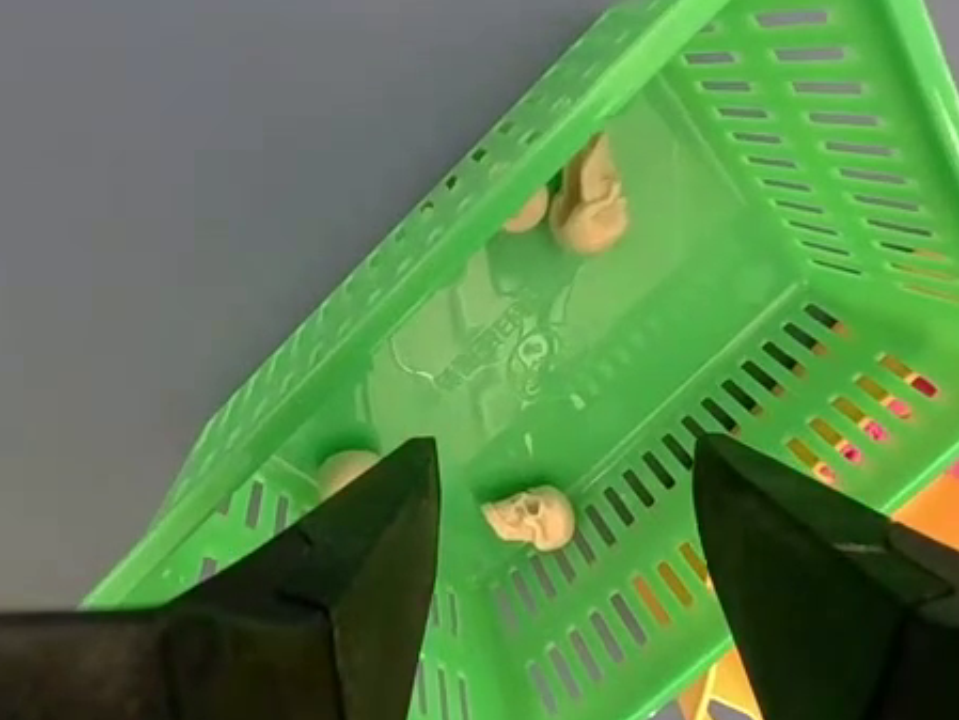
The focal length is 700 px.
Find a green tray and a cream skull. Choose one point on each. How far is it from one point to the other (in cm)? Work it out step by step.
Green tray: at (808, 317), depth: about 17.4 cm
Cream skull: at (532, 515), depth: about 17.4 cm
Offset across the image: about 8.5 cm
Depth offset = 17.4 - 17.4 = 0.0 cm
Straight-line distance = sqrt(offset across the image^2 + depth offset^2) = sqrt(8.5^2 + 0.0^2) = 8.5 cm
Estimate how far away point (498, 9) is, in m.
0.131
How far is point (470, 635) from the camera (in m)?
0.179
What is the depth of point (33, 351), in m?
0.136
